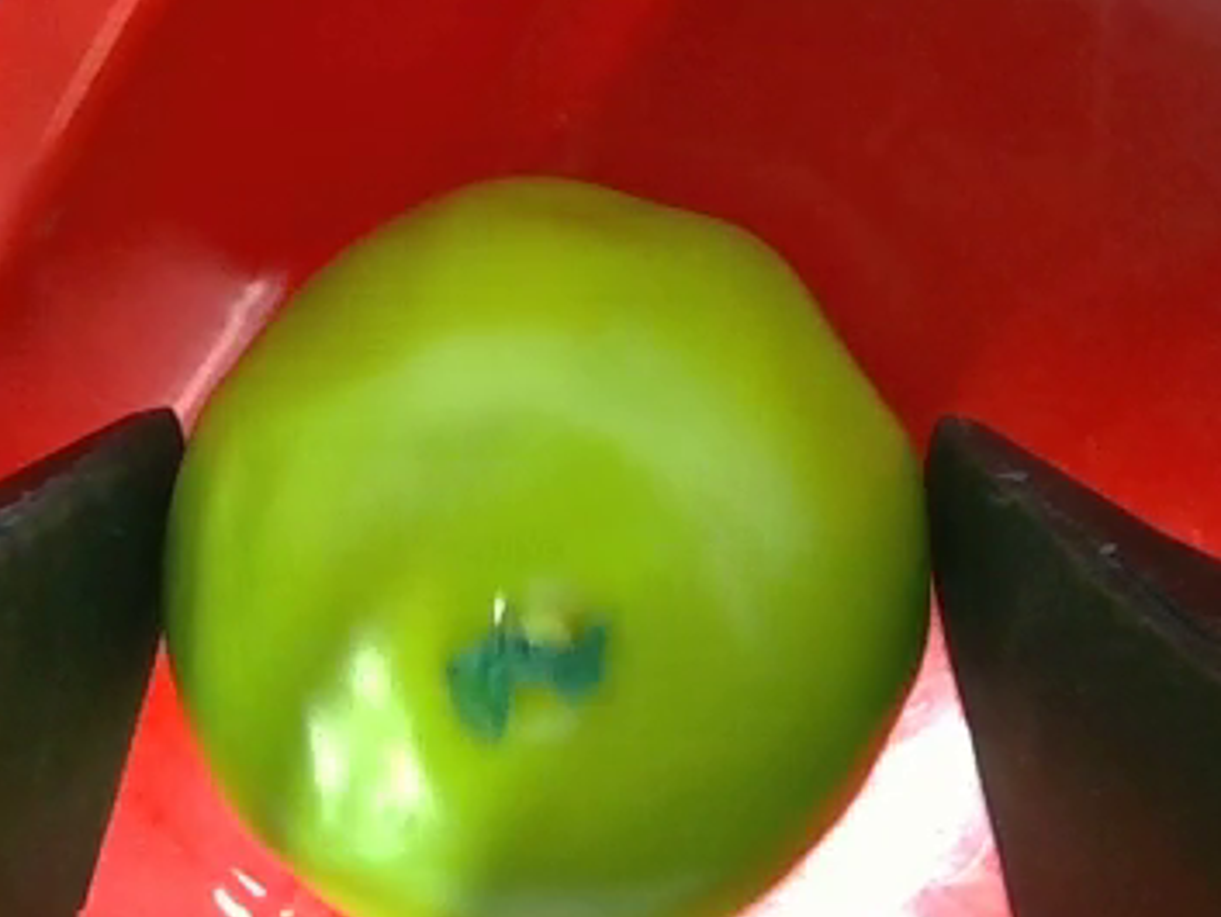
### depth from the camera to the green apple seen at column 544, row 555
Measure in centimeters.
Roughly 10.9 cm from the viewpoint.

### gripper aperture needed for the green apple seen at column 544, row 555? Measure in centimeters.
Roughly 7.1 cm.

